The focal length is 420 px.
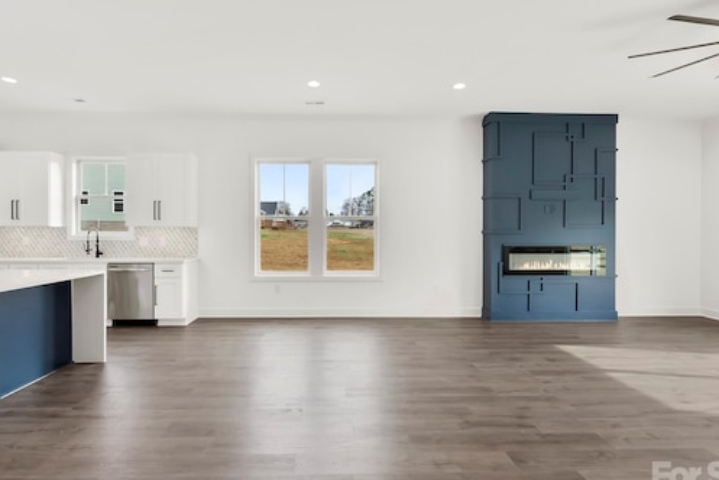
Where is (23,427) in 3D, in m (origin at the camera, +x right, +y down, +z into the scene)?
(-2.05, 1.14, 2.47)

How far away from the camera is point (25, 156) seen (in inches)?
214

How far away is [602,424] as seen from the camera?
2686 mm

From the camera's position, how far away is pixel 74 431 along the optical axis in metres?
2.43

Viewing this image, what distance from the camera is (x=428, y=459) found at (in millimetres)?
2217

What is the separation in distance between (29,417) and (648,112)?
7499 millimetres

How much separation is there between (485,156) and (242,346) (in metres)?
4.20

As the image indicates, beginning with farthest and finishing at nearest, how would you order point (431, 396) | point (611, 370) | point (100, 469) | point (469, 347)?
point (469, 347)
point (611, 370)
point (431, 396)
point (100, 469)

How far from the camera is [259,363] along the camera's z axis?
383 centimetres

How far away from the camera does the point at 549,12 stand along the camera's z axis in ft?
10.6

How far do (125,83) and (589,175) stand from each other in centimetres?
606

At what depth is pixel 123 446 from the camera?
228 cm

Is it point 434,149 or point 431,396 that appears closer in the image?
point 431,396

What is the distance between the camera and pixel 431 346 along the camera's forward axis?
4536 mm

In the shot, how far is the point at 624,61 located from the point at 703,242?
374 cm

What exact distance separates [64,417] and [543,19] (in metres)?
4.42

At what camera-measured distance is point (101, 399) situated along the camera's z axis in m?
2.92

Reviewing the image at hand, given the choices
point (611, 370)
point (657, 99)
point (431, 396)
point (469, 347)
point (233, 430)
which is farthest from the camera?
point (657, 99)

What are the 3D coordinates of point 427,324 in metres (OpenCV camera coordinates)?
(0.89, 1.12, 5.66)

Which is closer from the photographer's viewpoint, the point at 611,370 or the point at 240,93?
the point at 611,370

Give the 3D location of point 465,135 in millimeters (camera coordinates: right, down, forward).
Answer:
(1520, -1526, 6207)

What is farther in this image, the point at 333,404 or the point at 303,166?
the point at 303,166

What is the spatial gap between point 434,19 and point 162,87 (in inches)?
124
